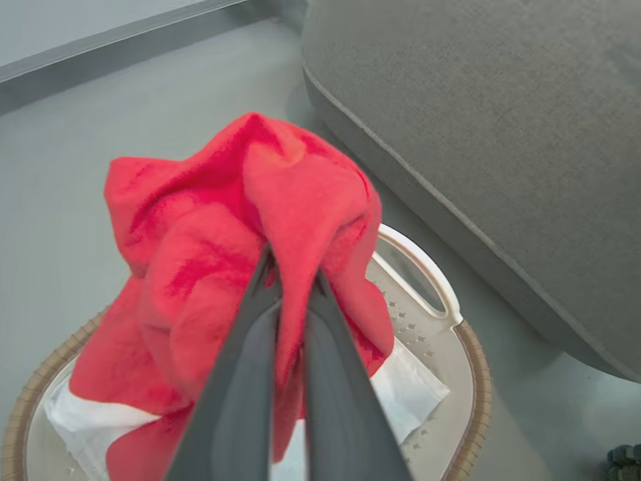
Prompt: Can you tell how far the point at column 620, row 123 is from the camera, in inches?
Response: Estimated at 9.2 in.

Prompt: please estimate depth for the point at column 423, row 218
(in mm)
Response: Around 425 mm.

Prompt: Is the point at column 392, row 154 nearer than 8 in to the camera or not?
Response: Nope.

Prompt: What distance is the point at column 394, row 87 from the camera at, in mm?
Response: It's roughly 329 mm from the lens.

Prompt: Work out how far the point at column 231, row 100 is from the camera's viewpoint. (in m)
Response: The point at column 231, row 100 sits about 0.509 m away.

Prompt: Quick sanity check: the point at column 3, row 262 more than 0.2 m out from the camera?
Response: Yep.

